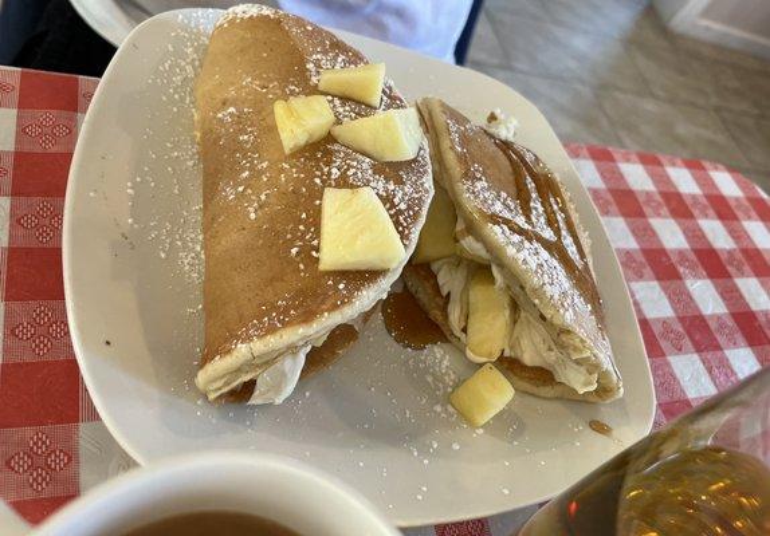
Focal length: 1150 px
Prompt: teleop here, will the white ceramic plate at (369,381) fit between the pads at 10 centimeters open? True or false?
Response: False

Prompt: What would you say the width of the folded pancake at (283,209) is? Report lengths in cm. Roughly is fine.
Response: 10 centimeters

Prompt: Along whichever side is longest, how long is the pineapple chunk at (382,134)? Report lengths in cm. Roughly is fine.
Response: 4 centimeters

